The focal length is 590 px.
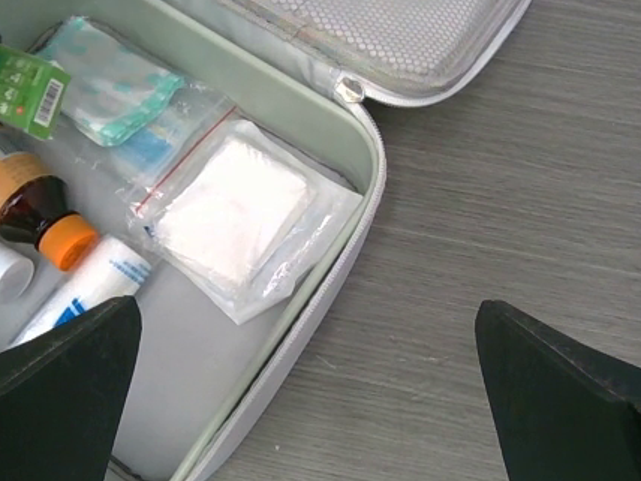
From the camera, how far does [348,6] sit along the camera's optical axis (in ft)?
0.965

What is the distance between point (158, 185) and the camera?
0.337m

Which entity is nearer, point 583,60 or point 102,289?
point 102,289

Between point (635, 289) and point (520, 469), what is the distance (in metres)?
0.266

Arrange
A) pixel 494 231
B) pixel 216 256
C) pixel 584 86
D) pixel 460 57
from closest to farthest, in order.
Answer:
pixel 460 57
pixel 216 256
pixel 494 231
pixel 584 86

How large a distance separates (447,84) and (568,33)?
6.08 inches

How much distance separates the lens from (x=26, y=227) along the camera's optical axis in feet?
1.020

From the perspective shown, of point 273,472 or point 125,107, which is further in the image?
point 125,107

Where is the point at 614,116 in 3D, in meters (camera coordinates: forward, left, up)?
(0.372, -0.186, 0.079)

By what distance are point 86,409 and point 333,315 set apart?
0.751 feet

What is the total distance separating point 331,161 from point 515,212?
0.382 ft

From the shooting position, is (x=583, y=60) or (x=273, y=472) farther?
(x=583, y=60)

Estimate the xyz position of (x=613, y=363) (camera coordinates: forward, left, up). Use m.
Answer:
(0.101, -0.050, -0.021)

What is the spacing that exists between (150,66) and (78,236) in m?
0.114

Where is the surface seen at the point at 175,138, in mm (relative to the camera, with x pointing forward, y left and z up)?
(344, 85, 60)

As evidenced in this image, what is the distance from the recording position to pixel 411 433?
12.72 inches

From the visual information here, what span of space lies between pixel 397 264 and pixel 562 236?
101mm

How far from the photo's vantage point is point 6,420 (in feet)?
0.286

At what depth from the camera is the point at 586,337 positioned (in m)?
0.336

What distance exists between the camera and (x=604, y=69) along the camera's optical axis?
0.380m

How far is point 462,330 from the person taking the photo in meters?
0.337

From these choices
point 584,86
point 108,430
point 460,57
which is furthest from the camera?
point 584,86

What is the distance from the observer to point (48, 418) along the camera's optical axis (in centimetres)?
10.1
